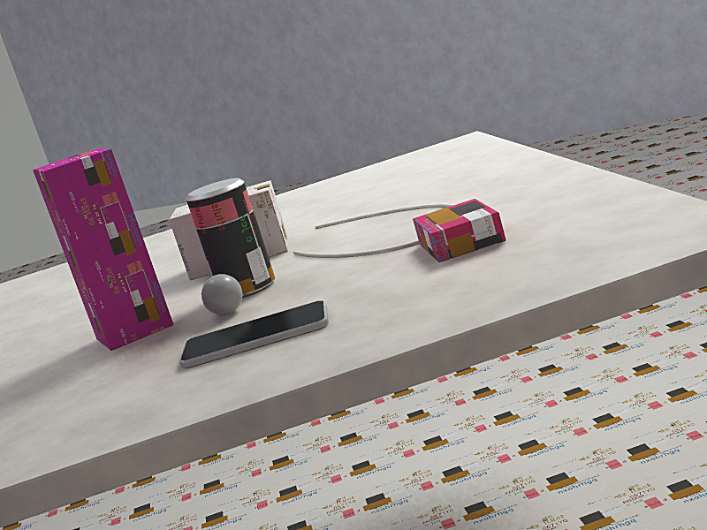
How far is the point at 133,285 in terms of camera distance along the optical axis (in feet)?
3.506

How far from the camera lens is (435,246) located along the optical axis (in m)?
1.025

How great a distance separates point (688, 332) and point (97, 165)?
156.1 centimetres

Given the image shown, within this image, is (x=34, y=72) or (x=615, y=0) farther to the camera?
(x=34, y=72)

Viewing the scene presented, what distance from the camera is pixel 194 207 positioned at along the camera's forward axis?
1094 mm

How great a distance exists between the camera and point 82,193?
40.74 inches

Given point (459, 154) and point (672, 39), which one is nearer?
point (459, 154)

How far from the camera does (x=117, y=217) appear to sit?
1.054 m

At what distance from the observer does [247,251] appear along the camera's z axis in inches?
43.46

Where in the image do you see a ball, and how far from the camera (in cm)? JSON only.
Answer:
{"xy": [222, 294], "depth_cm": 104.8}

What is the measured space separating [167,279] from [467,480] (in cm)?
81.6

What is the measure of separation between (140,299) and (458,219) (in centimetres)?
34.3

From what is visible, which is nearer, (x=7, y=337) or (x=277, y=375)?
(x=277, y=375)

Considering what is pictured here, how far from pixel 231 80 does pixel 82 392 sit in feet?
15.322

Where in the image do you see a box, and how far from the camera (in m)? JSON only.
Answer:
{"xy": [103, 246], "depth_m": 1.050}

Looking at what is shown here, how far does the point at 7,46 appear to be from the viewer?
20.562 feet

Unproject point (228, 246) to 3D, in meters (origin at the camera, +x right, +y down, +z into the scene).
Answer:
(-0.134, -0.020, 1.097)

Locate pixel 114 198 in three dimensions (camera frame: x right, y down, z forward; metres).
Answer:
(-0.246, -0.069, 1.050)

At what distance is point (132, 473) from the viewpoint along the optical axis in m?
0.797
